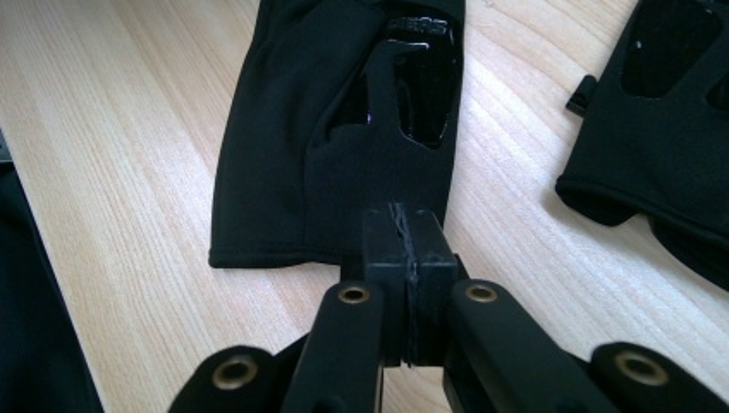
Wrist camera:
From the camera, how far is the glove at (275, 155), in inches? 5.9 inches
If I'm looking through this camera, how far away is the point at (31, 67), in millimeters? 204 millimeters
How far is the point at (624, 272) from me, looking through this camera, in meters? 0.134 meters
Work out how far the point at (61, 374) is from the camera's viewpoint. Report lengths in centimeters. 16.2 centimeters
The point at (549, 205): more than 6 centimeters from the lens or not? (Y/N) Y
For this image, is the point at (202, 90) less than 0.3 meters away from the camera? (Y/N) Y
